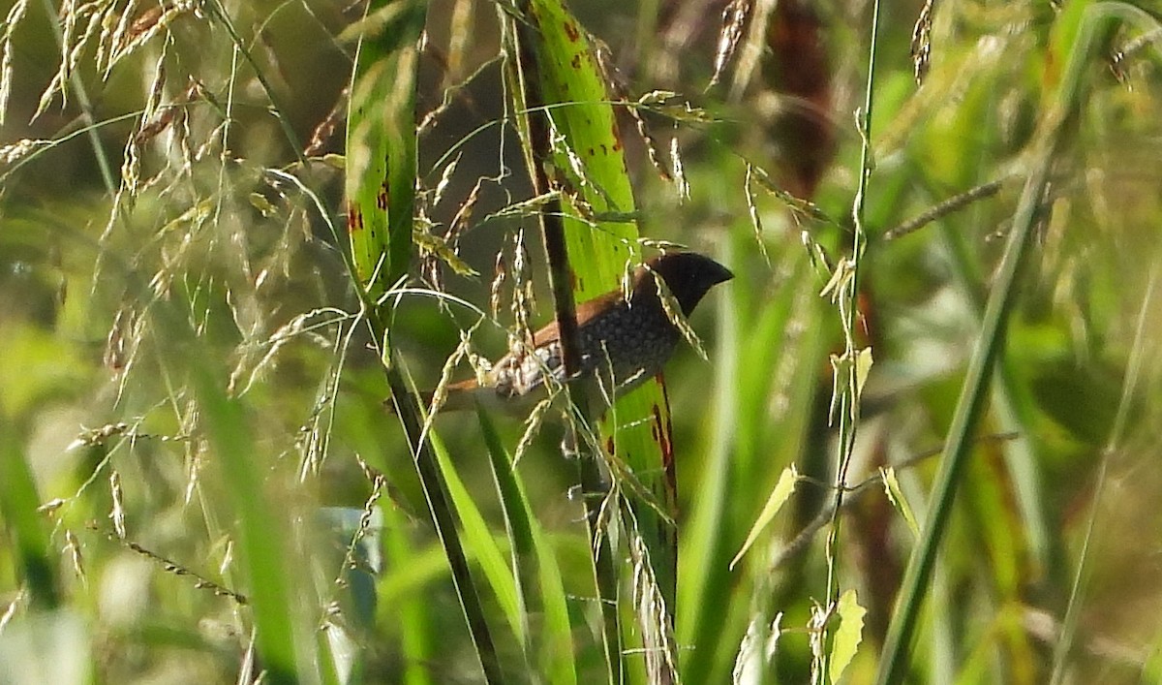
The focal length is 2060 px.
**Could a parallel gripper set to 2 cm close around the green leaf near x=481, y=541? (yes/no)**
Yes.

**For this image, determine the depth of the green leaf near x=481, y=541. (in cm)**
I'd estimate 66.1 cm.

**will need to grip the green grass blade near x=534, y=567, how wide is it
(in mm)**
Roughly 13 mm.

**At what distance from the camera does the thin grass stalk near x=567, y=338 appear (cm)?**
62.3 cm, roughly.

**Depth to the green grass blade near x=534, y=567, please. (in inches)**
25.5 in, roughly.

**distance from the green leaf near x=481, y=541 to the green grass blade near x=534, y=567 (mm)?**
Roughly 23 mm.

